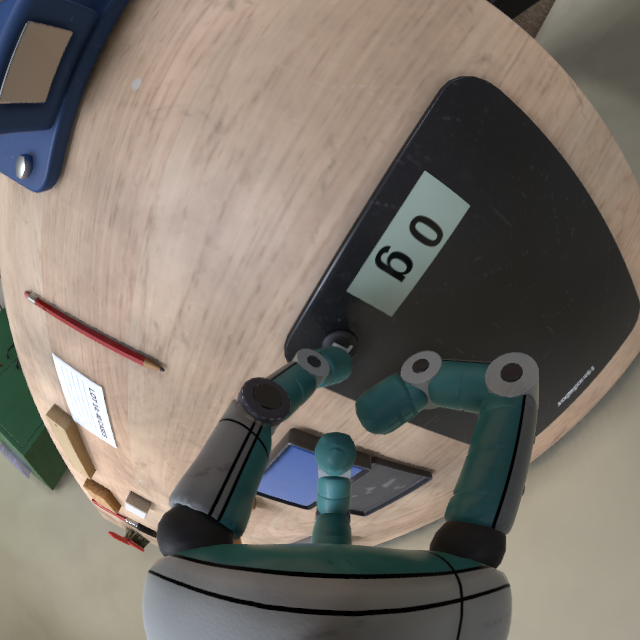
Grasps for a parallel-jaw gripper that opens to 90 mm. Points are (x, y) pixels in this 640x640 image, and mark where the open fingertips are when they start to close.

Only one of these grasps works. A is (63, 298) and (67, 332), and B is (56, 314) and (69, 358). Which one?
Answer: A

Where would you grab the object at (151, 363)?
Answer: [[76, 311], [82, 335]]

